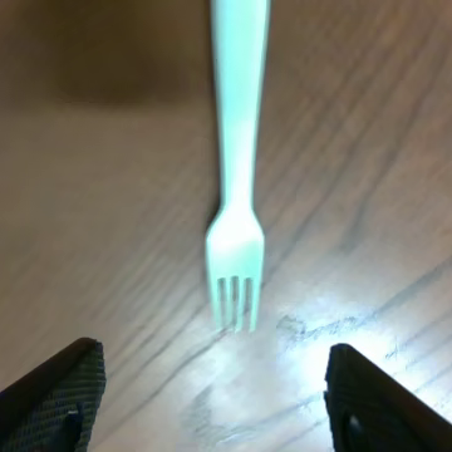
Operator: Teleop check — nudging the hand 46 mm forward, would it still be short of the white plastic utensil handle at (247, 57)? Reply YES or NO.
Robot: YES
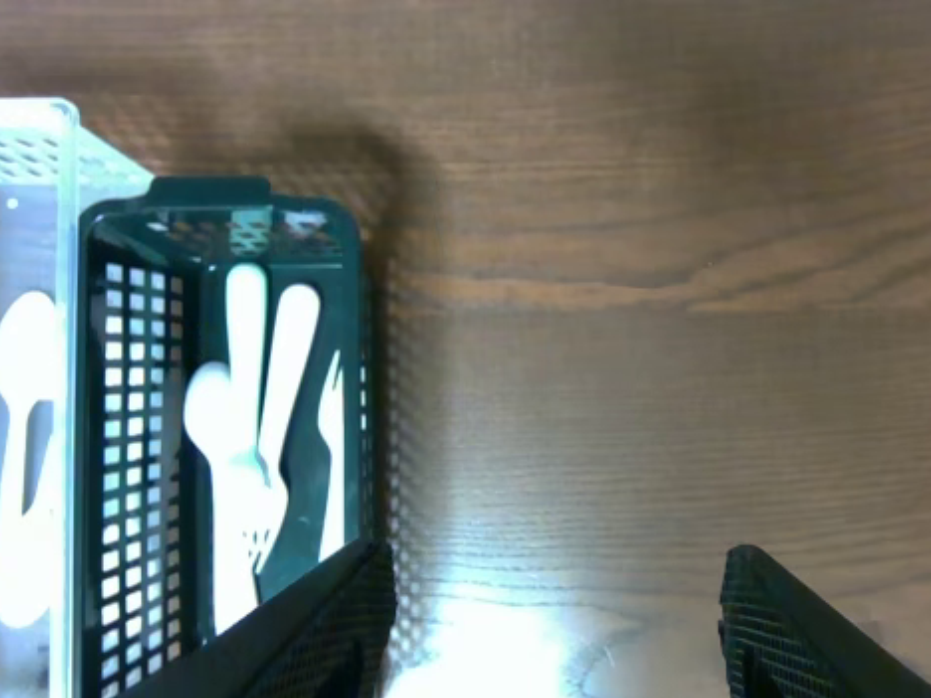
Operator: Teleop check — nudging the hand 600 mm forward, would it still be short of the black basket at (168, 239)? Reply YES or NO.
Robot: NO
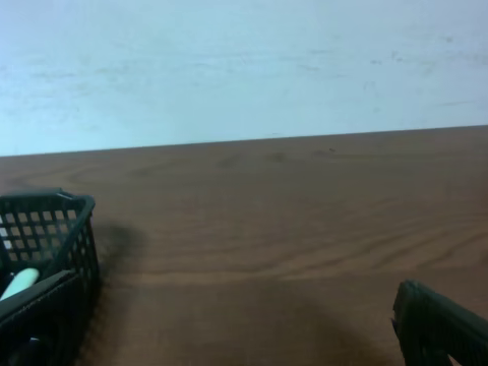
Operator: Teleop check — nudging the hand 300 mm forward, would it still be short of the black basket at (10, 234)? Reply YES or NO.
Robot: NO
